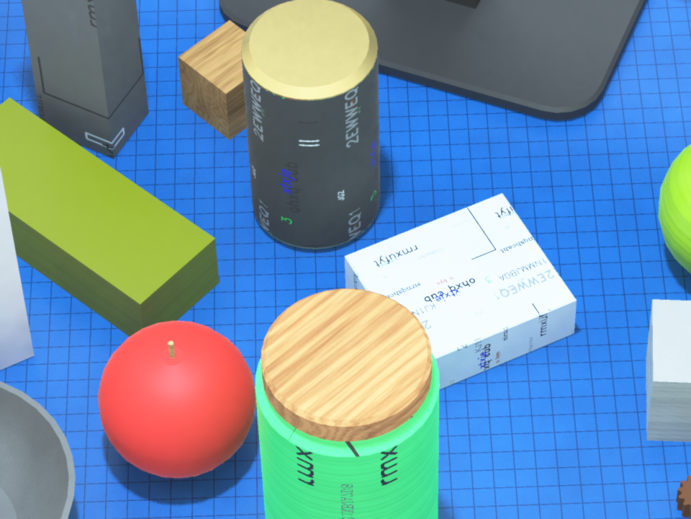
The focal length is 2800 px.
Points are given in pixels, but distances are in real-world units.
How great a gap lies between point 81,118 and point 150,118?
0.045 m

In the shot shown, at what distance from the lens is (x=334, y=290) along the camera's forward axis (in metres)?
1.222

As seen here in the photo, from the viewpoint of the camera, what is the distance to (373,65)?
1.346 metres

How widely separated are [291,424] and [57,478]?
0.164 m

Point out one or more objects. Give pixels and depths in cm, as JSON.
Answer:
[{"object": "block", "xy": [98, 228], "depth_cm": 139.2}, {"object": "cube", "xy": [216, 80], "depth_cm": 145.1}]

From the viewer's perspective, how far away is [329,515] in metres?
1.229

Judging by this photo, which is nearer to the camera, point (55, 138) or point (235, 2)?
point (55, 138)

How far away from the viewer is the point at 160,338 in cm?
131.0

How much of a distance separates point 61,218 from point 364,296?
0.235 metres

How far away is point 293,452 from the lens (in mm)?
1202

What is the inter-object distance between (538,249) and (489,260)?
25 millimetres

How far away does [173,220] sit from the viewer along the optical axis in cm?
139.4

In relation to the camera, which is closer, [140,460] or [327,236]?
[140,460]

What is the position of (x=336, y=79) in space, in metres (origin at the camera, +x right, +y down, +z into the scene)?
(-0.004, -0.086, 1.335)

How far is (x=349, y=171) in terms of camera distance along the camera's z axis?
138.3cm

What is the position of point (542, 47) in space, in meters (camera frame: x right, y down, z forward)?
(0.105, -0.113, 1.497)

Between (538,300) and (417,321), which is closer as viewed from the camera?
(417,321)

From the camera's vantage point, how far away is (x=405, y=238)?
1394 millimetres
